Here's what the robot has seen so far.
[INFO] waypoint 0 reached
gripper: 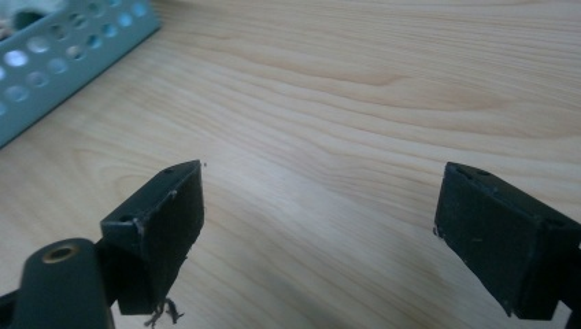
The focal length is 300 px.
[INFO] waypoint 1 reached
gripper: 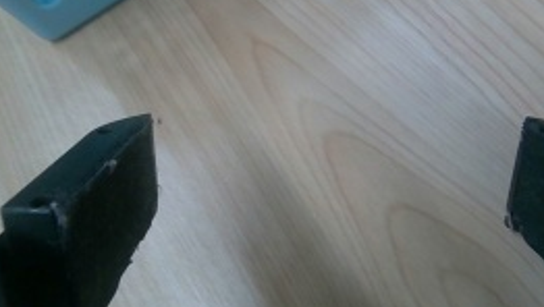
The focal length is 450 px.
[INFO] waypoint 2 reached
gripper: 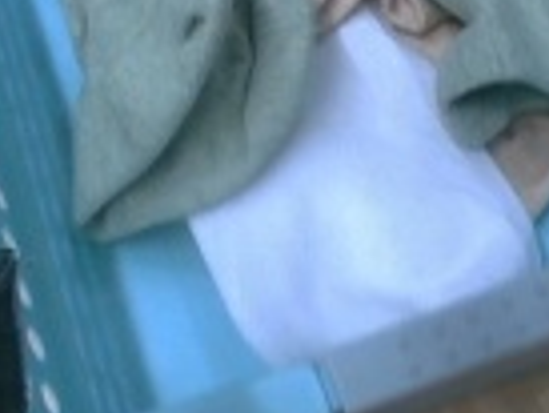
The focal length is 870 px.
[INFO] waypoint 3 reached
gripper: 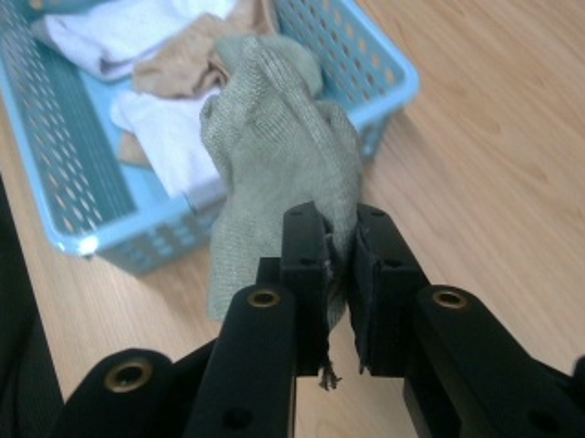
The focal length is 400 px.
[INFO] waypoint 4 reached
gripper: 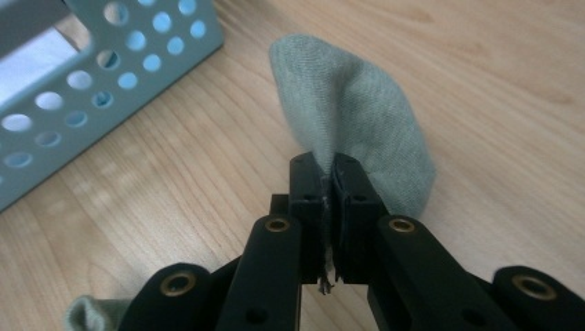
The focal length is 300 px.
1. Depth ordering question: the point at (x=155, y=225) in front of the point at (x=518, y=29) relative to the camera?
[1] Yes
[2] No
1
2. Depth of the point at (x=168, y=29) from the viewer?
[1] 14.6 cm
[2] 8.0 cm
1
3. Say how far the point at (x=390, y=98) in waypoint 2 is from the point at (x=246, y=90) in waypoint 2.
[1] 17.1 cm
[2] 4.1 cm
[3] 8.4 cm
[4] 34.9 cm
2
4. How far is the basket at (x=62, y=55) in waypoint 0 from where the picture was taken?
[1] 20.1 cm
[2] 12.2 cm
1
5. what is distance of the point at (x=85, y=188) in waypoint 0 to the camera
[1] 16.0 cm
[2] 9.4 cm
1
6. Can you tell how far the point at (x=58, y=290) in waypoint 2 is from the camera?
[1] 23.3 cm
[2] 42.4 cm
1
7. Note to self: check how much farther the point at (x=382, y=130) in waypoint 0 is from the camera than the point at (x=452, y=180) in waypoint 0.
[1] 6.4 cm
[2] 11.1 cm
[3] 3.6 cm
1
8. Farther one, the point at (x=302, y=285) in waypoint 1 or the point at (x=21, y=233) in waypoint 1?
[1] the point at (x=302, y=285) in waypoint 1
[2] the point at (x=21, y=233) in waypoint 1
1
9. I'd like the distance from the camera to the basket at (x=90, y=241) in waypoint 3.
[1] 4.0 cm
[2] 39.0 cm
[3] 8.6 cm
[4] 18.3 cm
4
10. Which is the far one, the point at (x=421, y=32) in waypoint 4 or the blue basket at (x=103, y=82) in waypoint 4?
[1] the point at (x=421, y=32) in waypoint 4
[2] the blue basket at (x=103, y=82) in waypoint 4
1
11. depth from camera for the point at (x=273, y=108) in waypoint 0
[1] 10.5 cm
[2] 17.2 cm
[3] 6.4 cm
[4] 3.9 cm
2
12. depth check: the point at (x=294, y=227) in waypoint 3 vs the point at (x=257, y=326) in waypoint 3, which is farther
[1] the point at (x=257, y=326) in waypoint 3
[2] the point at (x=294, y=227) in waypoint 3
2
